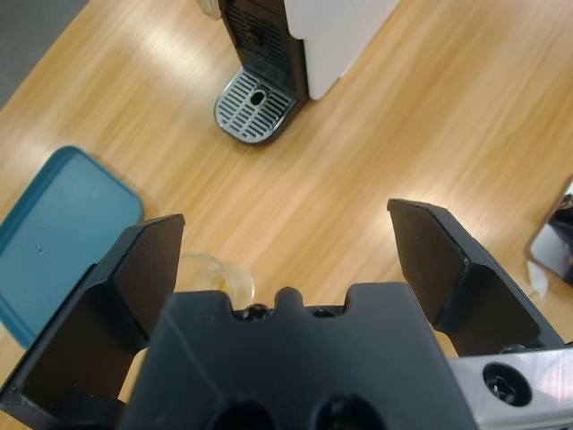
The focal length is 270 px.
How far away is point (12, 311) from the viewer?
33.8 cm

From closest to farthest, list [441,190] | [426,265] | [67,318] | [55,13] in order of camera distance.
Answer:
1. [67,318]
2. [426,265]
3. [441,190]
4. [55,13]

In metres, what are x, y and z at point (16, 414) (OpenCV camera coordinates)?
(-0.057, 0.038, 0.052)

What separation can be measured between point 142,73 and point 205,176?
181 mm

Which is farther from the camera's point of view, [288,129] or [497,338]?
[288,129]

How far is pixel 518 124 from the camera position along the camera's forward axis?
0.942 ft

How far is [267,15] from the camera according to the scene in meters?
0.214

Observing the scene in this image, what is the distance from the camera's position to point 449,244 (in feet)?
0.273

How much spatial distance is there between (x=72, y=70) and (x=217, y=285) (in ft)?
1.274

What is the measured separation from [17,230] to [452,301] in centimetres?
50.3

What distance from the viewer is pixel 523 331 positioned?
0.063m

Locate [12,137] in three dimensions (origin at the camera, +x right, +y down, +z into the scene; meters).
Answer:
(-0.414, -0.140, 0.379)

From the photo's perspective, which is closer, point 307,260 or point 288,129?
point 307,260

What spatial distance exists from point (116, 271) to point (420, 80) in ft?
1.187

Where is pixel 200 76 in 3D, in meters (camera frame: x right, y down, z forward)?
(-0.120, -0.206, 0.351)

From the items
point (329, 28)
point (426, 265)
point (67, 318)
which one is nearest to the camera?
point (67, 318)

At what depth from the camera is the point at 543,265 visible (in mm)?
262

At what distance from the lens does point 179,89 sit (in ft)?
1.156

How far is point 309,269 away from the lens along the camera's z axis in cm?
29.5

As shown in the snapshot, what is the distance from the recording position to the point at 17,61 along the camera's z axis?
143.1 cm

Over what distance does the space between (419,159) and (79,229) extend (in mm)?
425

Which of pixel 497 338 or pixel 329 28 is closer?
pixel 497 338

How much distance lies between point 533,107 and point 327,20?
0.249 m
